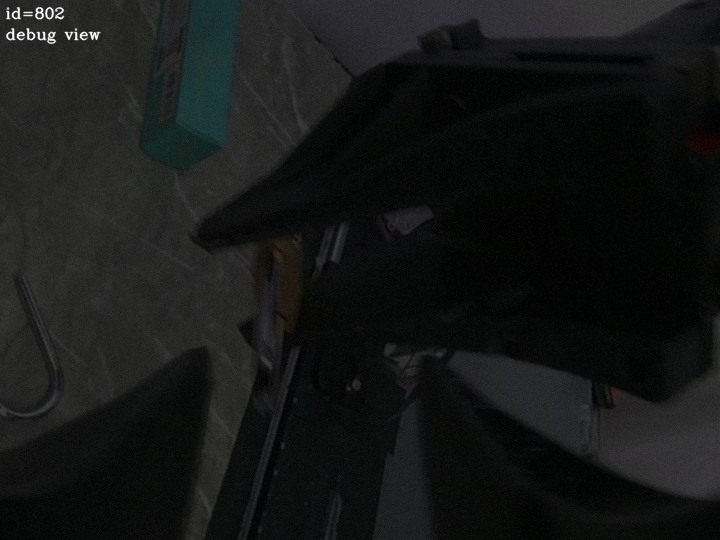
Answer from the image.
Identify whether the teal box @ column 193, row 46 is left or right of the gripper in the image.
left
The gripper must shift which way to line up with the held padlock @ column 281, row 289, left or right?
left
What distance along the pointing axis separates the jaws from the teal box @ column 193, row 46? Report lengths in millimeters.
324
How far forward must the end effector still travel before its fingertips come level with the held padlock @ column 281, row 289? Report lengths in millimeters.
29
